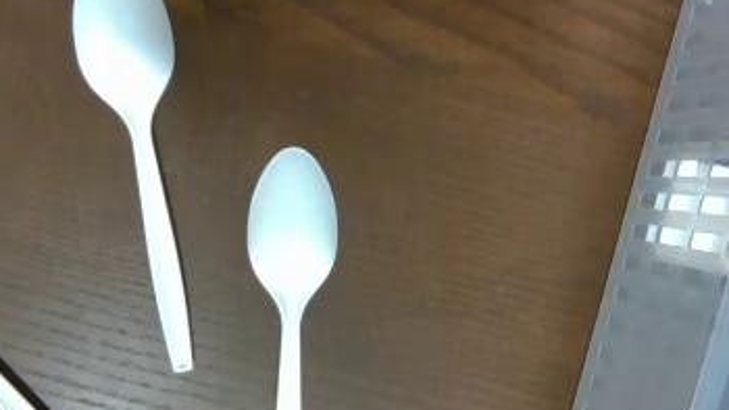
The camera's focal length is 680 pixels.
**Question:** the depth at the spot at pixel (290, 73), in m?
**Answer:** 0.278 meters

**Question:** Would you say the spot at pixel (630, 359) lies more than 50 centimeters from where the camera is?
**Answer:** no

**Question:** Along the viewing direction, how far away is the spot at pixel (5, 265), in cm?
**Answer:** 25.6 centimeters

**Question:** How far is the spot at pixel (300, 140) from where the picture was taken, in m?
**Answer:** 0.280 meters

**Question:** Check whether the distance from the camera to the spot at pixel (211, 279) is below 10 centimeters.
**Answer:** no

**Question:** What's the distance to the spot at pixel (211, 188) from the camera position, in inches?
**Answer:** 10.7 inches

